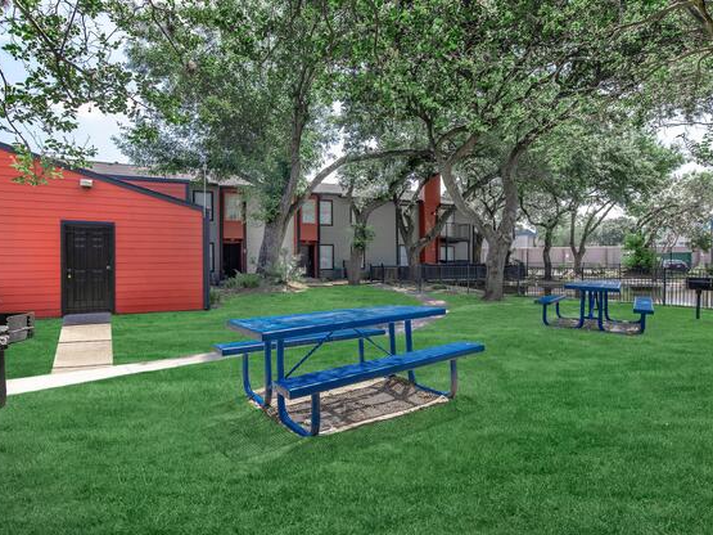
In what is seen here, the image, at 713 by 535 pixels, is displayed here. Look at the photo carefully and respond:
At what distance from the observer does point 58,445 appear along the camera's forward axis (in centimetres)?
397

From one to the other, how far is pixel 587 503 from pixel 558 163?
13107 millimetres

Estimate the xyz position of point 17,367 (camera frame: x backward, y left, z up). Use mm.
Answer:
(-6985, 4995, -1467)

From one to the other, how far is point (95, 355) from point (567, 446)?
7298 millimetres

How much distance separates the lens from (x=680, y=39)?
956 cm

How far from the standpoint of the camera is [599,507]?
115 inches

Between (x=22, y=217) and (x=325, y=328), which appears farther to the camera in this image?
(x=22, y=217)

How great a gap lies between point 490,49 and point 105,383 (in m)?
10.0

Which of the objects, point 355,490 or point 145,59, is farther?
point 145,59

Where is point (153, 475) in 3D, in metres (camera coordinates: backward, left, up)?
(-3.44, 1.48, -1.51)

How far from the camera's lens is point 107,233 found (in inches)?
521

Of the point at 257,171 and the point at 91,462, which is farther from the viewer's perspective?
the point at 257,171

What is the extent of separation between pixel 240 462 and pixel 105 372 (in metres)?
4.02

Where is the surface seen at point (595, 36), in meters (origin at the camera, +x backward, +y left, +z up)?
(-8.03, -4.09, 3.95)

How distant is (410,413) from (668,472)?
220cm

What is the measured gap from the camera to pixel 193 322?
12001mm

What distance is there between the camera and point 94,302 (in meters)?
13.2

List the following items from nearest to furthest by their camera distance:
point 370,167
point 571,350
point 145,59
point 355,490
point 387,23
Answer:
point 355,490 → point 387,23 → point 571,350 → point 145,59 → point 370,167

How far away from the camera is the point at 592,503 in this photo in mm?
2968

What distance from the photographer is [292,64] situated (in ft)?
55.0

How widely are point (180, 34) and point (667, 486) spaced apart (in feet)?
24.2

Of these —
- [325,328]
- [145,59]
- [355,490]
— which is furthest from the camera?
[145,59]

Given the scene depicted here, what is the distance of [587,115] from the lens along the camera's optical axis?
1016 cm
